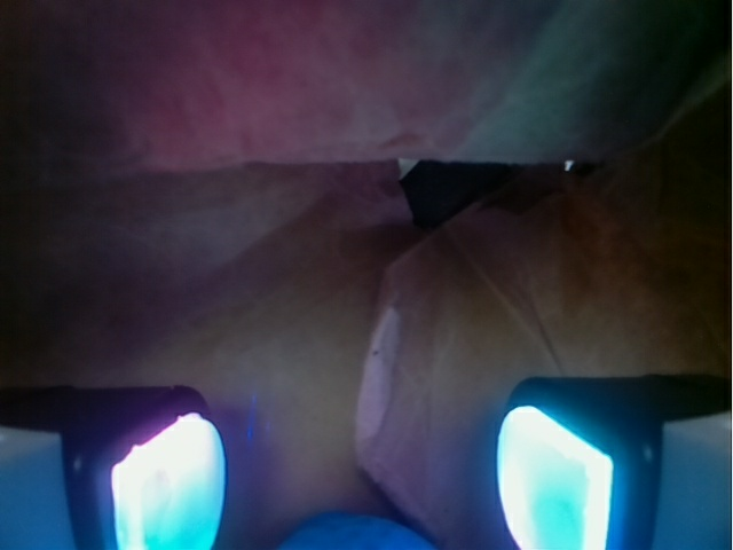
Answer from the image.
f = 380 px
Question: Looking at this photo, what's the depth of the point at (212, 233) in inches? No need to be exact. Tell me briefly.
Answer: Around 3 inches.

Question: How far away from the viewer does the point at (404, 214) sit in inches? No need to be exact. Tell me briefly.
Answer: Roughly 4 inches from the viewpoint.

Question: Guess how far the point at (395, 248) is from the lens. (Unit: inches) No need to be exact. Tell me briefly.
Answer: Around 4 inches.

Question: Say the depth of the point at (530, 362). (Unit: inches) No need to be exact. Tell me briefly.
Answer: About 4 inches.

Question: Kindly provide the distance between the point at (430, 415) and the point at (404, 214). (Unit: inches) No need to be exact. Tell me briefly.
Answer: roughly 2 inches

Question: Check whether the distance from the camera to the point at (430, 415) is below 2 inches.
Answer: no

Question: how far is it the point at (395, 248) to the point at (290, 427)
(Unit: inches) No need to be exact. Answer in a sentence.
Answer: I get 2 inches.

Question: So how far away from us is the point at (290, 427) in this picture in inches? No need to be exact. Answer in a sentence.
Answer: The depth is 3 inches.

